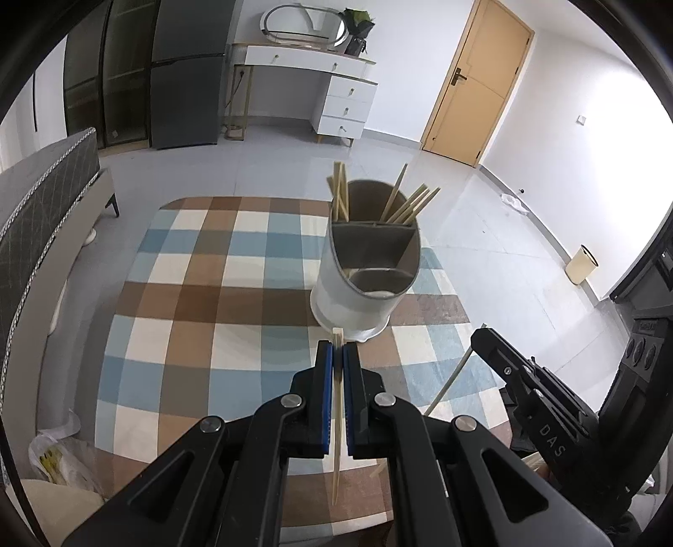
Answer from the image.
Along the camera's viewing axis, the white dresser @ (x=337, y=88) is 1.36 m out.
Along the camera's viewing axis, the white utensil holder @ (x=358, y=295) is 0.27 m out.
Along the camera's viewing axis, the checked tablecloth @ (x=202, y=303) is 0.33 m out.
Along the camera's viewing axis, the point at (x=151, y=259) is 0.35 m out.
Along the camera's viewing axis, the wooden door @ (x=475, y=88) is 1.79 m out.
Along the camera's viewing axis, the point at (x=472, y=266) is 1.17 m out.
